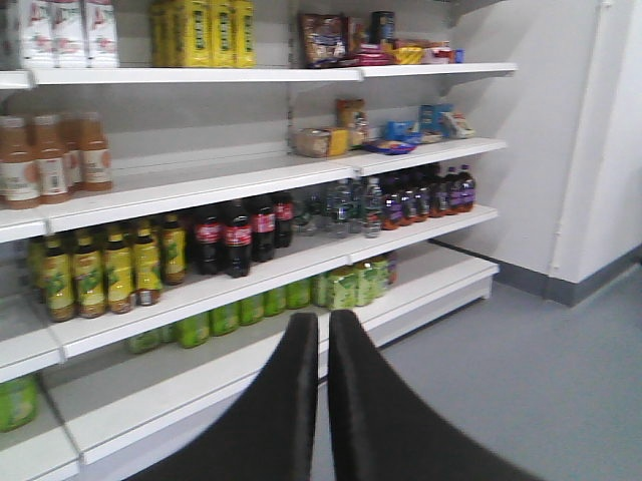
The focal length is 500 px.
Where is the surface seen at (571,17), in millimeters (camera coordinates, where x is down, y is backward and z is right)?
(-794, -1911, 970)

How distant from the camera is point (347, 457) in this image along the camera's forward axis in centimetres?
7.9

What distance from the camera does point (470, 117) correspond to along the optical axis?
2323 millimetres

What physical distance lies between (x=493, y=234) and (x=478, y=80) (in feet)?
2.304

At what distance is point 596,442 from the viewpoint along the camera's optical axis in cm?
134.4

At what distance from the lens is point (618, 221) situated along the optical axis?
7.063ft

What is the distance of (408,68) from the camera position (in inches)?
64.49

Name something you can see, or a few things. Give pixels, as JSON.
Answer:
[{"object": "drink shelves", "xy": [232, 180]}]

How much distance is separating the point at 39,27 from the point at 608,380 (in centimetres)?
182.9

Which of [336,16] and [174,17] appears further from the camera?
[336,16]

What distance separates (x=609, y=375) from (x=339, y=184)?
1.066 m

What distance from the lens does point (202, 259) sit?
1.438m

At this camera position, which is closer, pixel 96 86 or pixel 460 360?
pixel 96 86

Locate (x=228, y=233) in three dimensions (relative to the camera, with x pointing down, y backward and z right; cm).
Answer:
(2.4, -124.7, -22.5)

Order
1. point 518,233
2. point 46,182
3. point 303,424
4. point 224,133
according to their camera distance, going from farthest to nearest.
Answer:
point 518,233 > point 224,133 > point 46,182 > point 303,424

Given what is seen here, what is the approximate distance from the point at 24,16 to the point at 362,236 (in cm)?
106.8

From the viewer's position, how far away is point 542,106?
2.072m

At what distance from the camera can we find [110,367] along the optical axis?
1.458 metres
